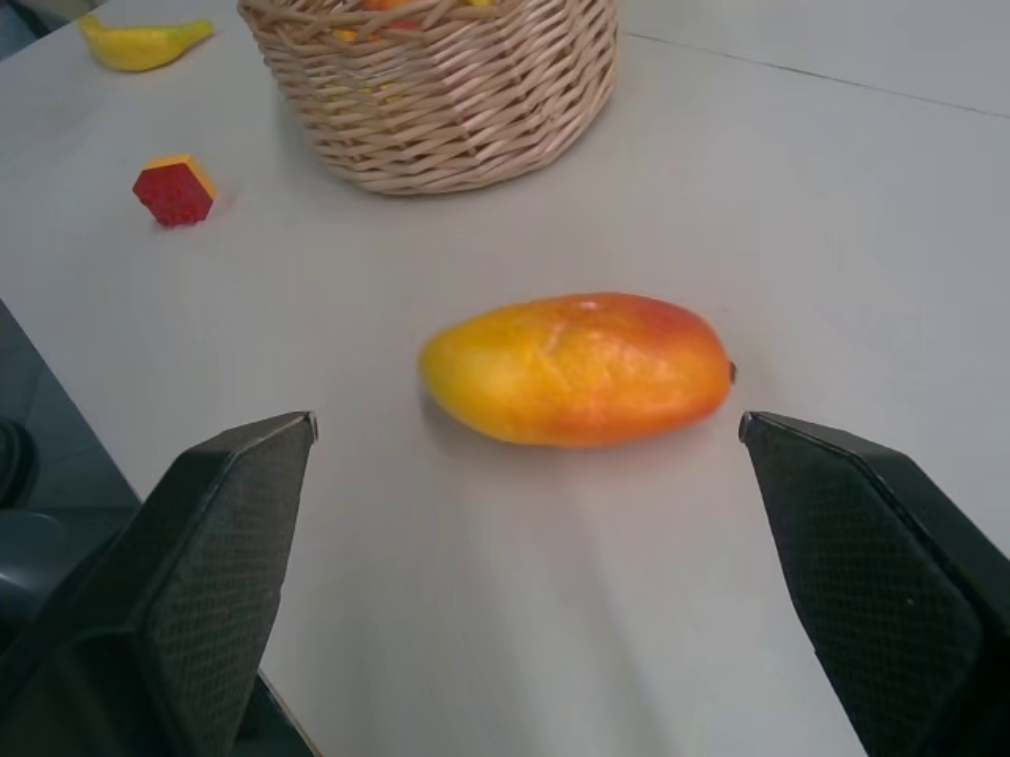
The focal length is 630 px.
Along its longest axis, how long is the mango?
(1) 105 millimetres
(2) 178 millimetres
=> 1
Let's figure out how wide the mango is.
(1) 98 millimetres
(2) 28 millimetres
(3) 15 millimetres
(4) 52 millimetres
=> 4
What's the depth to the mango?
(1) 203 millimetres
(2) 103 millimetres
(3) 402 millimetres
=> 1
